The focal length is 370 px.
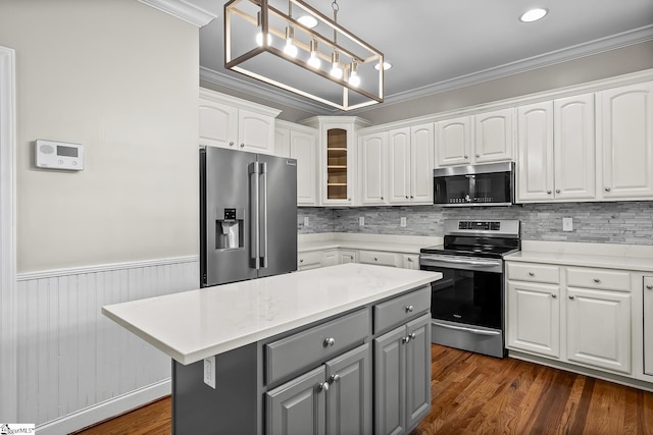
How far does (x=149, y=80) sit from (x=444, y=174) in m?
2.72

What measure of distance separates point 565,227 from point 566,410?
162cm

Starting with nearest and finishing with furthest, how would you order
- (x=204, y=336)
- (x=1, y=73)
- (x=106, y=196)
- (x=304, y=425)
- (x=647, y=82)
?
1. (x=204, y=336)
2. (x=304, y=425)
3. (x=1, y=73)
4. (x=106, y=196)
5. (x=647, y=82)

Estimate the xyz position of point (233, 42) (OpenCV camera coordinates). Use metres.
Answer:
(-0.78, -1.47, 3.12)

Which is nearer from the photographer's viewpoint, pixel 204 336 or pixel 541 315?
pixel 204 336

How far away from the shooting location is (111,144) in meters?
2.29

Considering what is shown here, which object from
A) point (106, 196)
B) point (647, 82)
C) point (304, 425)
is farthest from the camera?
point (647, 82)

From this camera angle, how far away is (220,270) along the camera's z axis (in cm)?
284

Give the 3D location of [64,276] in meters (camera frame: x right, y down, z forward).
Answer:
(-1.48, 0.34, 2.11)

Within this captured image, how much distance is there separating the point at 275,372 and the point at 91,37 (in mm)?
2224

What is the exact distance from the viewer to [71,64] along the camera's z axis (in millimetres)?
2135

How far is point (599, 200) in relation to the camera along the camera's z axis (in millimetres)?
2932

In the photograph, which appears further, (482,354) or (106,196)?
(482,354)

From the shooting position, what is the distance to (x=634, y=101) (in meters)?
2.78

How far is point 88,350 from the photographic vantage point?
7.25 feet

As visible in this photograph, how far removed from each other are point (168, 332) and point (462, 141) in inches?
129

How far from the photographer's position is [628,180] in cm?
281

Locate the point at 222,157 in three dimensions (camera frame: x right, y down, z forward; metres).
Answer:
(-0.80, -0.46, 2.87)

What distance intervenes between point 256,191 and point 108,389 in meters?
1.67

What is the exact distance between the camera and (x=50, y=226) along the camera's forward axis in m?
2.06

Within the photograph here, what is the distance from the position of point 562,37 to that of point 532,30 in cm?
34

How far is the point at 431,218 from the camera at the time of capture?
4.20 metres

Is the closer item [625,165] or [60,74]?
[60,74]
